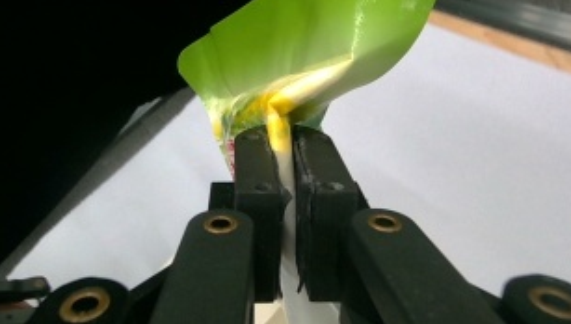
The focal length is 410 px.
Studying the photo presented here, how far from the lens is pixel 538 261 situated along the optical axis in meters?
0.28

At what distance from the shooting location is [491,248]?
0.967ft

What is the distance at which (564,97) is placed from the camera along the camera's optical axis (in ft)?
1.09

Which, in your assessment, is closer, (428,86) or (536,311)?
(536,311)

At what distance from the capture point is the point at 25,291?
0.859 ft

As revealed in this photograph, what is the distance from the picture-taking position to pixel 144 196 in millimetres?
424

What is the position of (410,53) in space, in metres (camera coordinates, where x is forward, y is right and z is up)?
(0.412, 0.124, 0.110)

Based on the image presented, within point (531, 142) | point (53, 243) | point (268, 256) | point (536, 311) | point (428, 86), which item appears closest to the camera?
point (536, 311)

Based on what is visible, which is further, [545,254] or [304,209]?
[545,254]

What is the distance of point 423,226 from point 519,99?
0.14 meters

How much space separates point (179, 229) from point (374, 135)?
20.6cm

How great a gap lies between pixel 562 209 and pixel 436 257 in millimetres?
282

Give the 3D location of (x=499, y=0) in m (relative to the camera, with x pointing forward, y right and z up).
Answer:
(1.236, 0.637, 0.483)

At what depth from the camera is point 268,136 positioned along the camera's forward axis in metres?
0.10

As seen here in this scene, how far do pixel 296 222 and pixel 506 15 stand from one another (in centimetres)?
135.4

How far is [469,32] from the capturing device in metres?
0.41

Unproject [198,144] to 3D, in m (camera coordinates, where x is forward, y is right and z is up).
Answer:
(0.435, -0.096, 0.019)

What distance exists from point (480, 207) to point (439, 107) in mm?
100

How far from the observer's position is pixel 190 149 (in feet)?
1.43

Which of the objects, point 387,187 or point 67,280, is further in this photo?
point 67,280

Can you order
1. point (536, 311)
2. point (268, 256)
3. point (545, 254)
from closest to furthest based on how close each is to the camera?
point (536, 311) < point (268, 256) < point (545, 254)

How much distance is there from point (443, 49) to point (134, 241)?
35.8cm

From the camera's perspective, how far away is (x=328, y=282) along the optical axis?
83 mm
